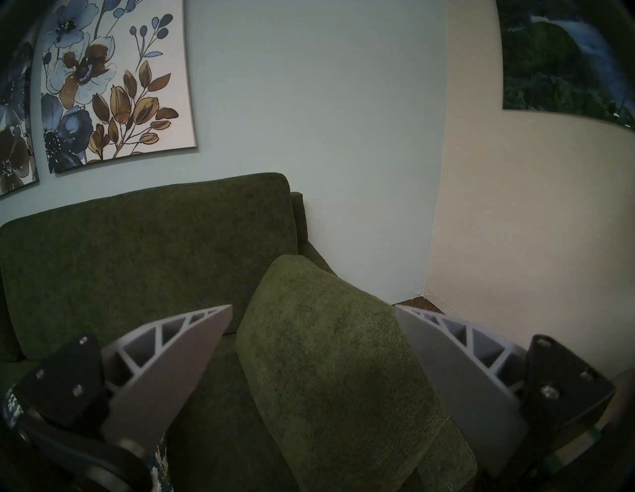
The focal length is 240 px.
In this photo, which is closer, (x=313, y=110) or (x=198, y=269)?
(x=198, y=269)

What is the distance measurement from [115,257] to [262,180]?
0.45 metres

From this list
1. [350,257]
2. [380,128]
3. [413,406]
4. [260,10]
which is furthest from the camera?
[350,257]

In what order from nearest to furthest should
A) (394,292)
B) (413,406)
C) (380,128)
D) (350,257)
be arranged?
1. (413,406)
2. (380,128)
3. (350,257)
4. (394,292)

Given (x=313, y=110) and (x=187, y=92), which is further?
(x=313, y=110)

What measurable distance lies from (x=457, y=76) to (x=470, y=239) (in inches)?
32.39

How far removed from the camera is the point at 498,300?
1.08 m

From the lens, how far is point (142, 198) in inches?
24.30

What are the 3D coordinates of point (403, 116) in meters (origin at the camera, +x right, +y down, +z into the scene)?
(0.431, -0.610, 1.094)

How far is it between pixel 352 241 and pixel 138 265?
0.96 metres

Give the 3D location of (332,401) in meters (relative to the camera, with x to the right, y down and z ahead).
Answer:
(0.023, 0.196, 0.284)

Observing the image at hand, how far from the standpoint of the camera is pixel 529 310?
91.3cm

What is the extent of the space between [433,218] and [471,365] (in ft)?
4.96

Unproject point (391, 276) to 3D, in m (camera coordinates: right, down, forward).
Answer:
(0.479, 0.201, 1.470)

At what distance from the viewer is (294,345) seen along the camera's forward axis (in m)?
0.38

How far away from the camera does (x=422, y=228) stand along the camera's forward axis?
1.40 m

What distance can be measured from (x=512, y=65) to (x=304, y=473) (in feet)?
4.52

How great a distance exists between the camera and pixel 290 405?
1.066 feet

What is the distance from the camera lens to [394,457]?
0.23 m

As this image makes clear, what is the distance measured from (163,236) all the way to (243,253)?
0.706ft

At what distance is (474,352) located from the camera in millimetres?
71

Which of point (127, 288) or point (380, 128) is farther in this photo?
point (380, 128)

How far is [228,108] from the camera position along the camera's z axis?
0.87 metres
